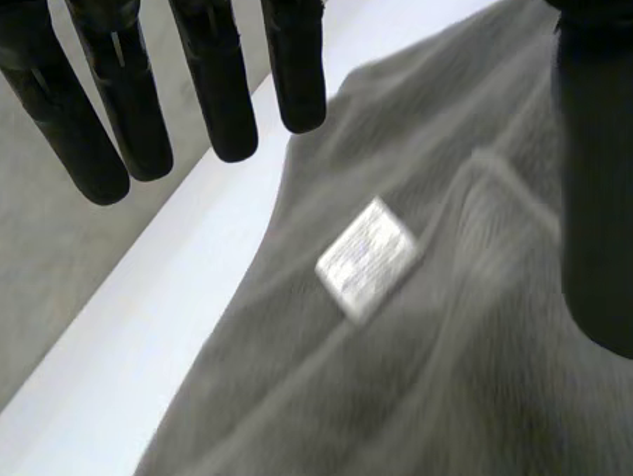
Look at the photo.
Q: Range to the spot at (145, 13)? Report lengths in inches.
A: about 28.3 in
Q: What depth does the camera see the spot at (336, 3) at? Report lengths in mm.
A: about 849 mm
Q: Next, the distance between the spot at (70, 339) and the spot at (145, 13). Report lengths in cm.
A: about 42.3 cm
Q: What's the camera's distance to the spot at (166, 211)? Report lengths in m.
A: about 0.700 m
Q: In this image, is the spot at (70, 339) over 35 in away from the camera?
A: no
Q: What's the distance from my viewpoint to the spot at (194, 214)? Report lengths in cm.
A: about 61.4 cm
